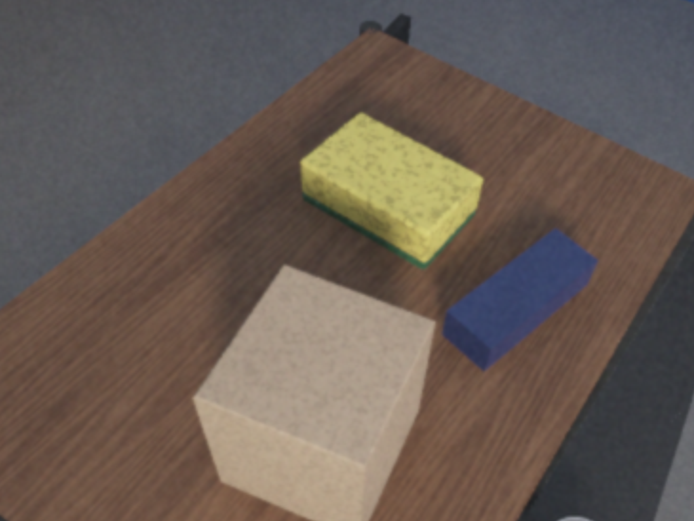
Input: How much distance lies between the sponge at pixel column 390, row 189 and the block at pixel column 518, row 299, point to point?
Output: about 9.4 cm
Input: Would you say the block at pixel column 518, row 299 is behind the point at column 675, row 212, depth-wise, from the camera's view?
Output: nope
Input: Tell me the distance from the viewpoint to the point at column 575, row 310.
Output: about 38.3 cm
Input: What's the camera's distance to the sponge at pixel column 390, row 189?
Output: about 39.7 cm
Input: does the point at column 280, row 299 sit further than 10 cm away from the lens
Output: yep
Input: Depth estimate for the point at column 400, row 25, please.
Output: about 123.7 cm
